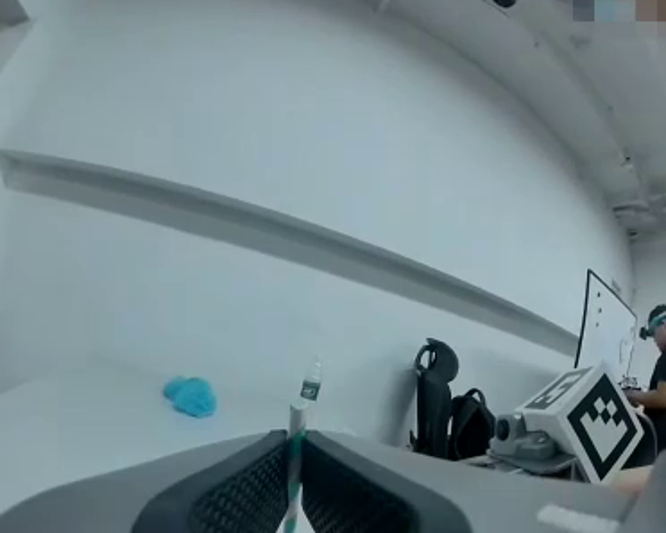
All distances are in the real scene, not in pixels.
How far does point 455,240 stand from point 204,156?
4.135 ft

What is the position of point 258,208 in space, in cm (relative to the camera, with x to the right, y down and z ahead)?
(-29.6, -24.2, 107.0)

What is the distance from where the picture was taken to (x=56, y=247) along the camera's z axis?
2.736 feet

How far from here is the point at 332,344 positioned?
1252 mm

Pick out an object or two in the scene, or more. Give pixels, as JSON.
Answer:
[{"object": "green-and-white striped straw", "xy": [289, 530]}]

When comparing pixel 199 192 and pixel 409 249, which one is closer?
pixel 199 192

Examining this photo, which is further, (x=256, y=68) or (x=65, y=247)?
(x=256, y=68)

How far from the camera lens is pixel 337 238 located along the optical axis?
4.115 feet

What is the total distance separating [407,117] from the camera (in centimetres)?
140.4

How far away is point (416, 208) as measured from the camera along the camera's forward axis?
133.5 centimetres

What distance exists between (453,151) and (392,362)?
48.54 inches

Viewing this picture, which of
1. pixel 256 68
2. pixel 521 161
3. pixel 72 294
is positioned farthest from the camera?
pixel 521 161

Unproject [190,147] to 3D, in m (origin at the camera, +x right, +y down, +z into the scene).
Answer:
(-0.558, -0.504, 0.978)

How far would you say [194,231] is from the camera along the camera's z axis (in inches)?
42.71

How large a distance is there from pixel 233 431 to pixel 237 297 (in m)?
0.624

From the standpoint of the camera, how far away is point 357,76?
4.350ft

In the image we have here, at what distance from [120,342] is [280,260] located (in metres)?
0.802

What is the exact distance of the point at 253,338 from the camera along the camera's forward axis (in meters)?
1.118
